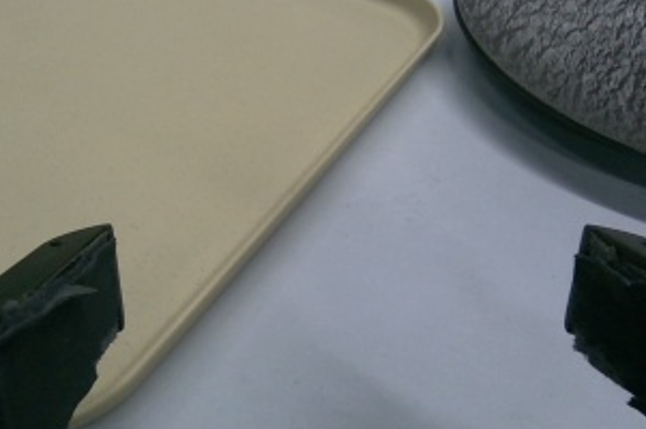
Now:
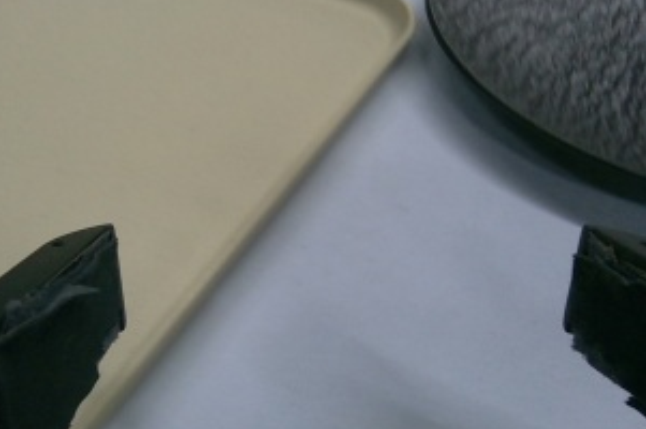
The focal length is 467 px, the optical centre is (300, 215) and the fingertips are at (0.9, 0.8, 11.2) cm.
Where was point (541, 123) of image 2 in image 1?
[560, 108]
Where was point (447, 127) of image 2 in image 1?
[472, 114]
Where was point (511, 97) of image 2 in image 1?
[533, 87]
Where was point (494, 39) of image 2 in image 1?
[514, 41]
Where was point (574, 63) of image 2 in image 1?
[583, 66]
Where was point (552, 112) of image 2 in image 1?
[567, 102]
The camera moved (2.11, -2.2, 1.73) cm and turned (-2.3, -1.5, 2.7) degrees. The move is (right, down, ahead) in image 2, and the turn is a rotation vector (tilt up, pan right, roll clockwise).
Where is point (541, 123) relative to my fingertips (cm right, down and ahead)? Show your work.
In image 1: (560, 108)
Lens distortion: small
Without the rotation = (560, 108) rotated by (2.3, 1.5, -2.7) degrees = (573, 73)
Parallax in y = 73 − 123 = -50 px
Pixels from centre = 73 − 215 = -142 px
Depth = (focal length × move down − pixels from centre × move ahead) / parallax = (467 × (-2.2) − (-142) × 1.73) / (-50) = (-1027.4 − (-245.66)) / (-50) = -781.74 / (-50) = 15.6 cm
Right of the camera = (x − centre x) × depth / focal length = (541 − 300) × 15.6 / 467 = 8.1 cm
Down from the camera = (y − centre y) × depth / focal length = (123 − 215) × 15.6 / 467 = -3.1 cm
Offset = (right, down, depth) − fingertips = (8.1, -3.1, 15.6) − (0.9, 0.8, 11.2) = (7.2, -3.9, 4.4) cm
Is that point where the fingertips would close? no
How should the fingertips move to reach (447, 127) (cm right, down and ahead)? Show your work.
In image 1: (472, 114)
Lens distortion: small
Without the rotation = (472, 114) rotated by (2.3, 1.5, -2.7) degrees = (482, 85)
Parallax in y = 85 − 127 = -42 px
Pixels from centre = 85 − 215 = -130 px
Depth = (focal length × move down − pixels from centre × move ahead) / parallax = (467 × (-2.2) − (-130) × 1.73) / (-42) = (-1027.4 − (-224.9)) / (-42) = -802.5 / (-42) = 19.1 cm
Right of the camera = (x − centre x) × depth / focal length = (447 − 300) × 19.1 / 467 = 6.0 cm
Down from the camera = (y − centre y) × depth / focal length = (127 − 215) × 19.1 / 467 = -3.6 cm
Offset = (right, down, depth) − fingertips = (6.0, -3.6, 19.1) − (0.9, 0.8, 11.2) = (5.1, -4.4, 7.9) cm
Is that point where the fingertips would close? no
